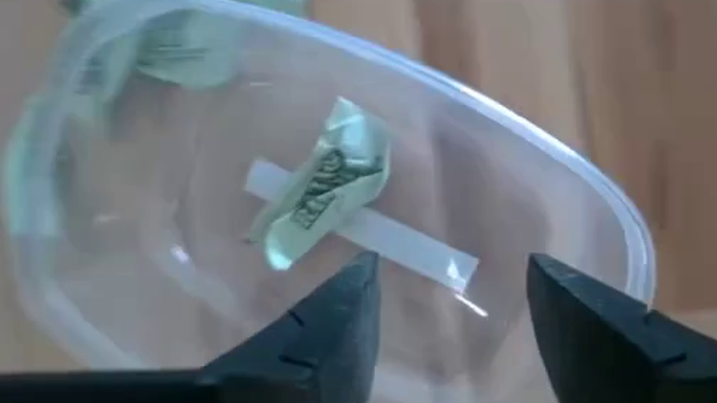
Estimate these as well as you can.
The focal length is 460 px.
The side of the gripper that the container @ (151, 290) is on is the left.
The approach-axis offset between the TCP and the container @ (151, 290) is 1.9in.
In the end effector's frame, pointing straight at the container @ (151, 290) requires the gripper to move down.
